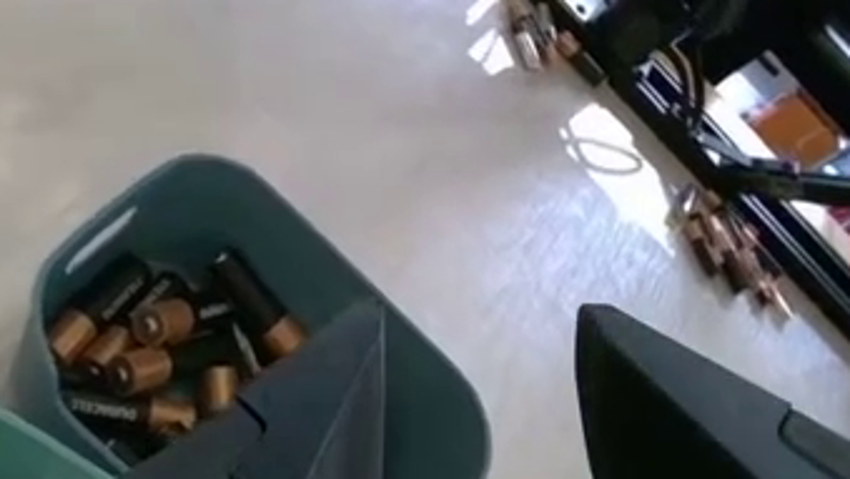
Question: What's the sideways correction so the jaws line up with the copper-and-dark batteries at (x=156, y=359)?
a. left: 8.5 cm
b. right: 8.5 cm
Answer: a

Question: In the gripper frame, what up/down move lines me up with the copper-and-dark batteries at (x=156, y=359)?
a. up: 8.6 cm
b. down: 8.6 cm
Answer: b

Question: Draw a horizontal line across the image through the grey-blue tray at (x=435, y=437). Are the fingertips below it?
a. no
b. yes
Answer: a

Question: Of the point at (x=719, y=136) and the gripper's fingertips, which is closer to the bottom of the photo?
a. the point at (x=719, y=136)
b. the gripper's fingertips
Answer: b

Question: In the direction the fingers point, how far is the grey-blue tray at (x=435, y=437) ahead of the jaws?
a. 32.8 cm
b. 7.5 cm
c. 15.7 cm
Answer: c

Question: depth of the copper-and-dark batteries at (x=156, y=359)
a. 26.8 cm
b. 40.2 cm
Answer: a

